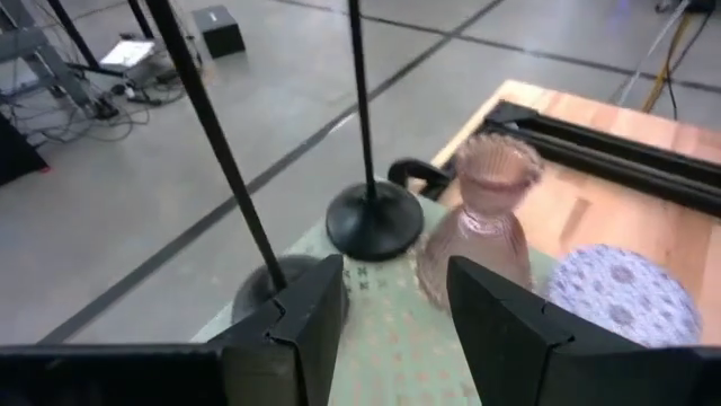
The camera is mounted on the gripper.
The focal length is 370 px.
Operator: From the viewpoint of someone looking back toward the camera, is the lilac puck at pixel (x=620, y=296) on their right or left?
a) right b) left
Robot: b)
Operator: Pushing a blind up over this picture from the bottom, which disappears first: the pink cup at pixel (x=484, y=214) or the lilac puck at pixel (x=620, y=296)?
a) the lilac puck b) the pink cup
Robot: a)
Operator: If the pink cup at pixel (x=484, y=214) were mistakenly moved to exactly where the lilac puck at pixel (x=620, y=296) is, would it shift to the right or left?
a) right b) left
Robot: a)
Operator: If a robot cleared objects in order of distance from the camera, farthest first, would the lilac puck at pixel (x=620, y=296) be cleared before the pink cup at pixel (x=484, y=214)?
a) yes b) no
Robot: b)
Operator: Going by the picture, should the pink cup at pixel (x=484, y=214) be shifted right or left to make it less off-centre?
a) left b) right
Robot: a)
